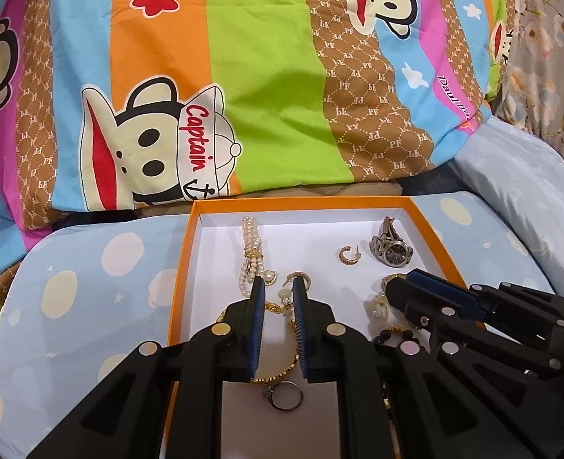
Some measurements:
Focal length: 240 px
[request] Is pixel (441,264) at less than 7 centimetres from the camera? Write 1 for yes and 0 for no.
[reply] 0
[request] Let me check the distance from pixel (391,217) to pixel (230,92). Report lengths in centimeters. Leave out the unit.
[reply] 23.3
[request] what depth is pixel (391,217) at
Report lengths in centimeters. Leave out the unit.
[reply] 22.6
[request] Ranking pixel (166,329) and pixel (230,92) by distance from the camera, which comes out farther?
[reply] pixel (230,92)
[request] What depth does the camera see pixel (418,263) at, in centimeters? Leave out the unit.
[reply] 19.5
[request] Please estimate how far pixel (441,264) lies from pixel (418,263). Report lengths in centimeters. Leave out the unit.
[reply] 2.5
